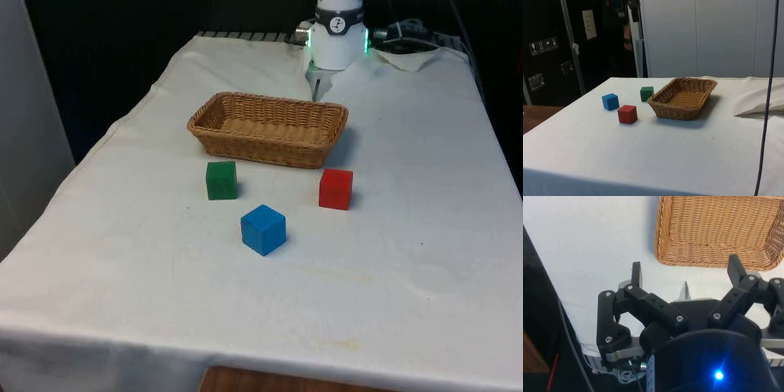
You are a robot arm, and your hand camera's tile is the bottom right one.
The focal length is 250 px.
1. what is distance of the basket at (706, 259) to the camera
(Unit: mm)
599 mm
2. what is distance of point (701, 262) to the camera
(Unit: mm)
595 mm
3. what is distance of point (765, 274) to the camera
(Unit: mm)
685 mm
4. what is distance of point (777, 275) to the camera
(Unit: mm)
686 mm
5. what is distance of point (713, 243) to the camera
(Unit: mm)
603 mm
